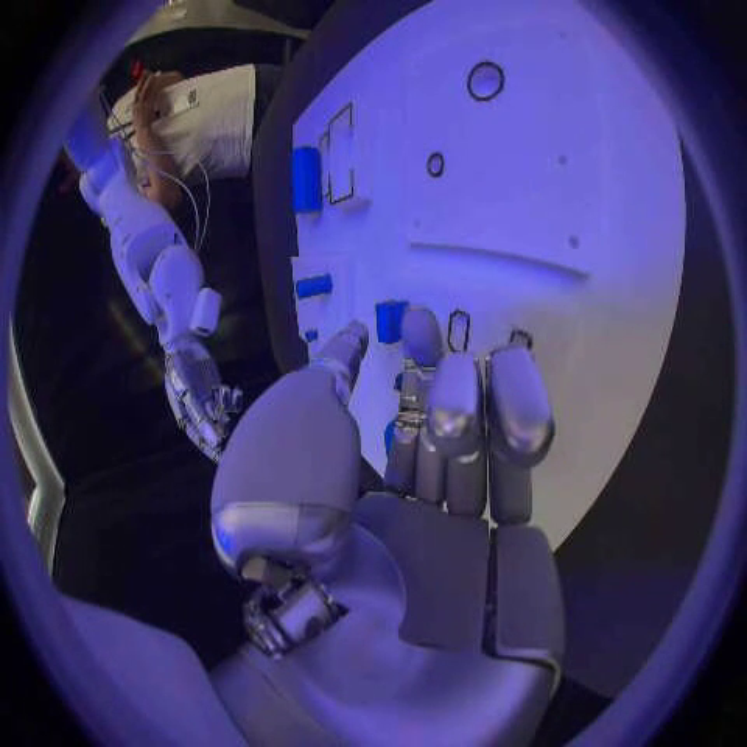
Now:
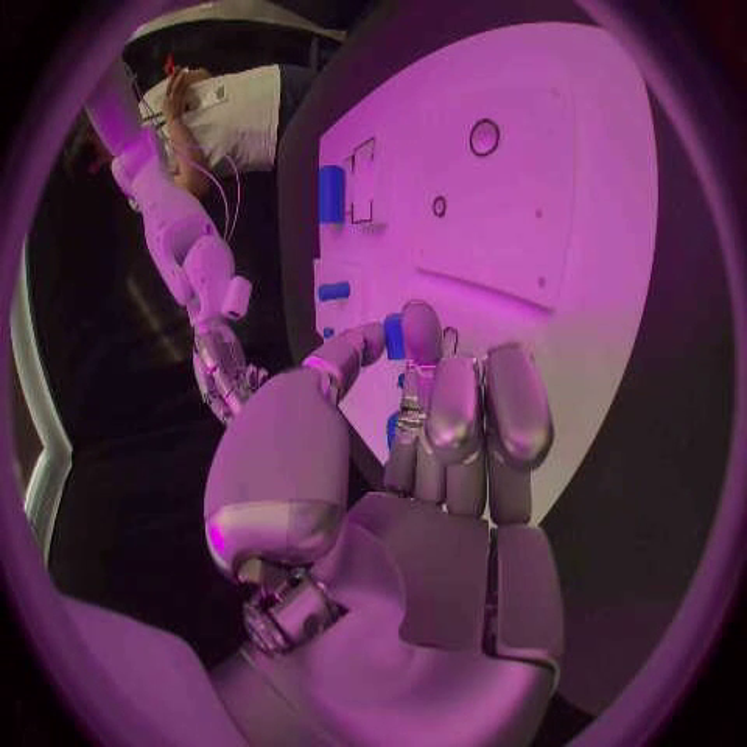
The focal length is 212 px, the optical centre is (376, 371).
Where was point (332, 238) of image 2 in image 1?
[309, 229]
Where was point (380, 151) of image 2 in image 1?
[359, 118]
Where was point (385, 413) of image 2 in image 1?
[383, 419]
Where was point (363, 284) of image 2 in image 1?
[347, 273]
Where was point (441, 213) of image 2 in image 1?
[438, 173]
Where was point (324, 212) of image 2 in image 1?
[299, 200]
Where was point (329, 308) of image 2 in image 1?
[308, 307]
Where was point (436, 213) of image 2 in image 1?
[432, 174]
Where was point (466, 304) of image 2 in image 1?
[477, 279]
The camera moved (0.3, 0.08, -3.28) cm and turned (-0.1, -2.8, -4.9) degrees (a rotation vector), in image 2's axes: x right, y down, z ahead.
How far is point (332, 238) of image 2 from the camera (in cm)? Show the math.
Same point in image 1: (309, 229)
Lens distortion: too large to triangulate
Estimated depth ≈ 26.8 cm
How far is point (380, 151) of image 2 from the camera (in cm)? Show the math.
Same point in image 1: (359, 118)
Lens distortion: too large to triangulate
Estimated depth ≈ 15.4 cm
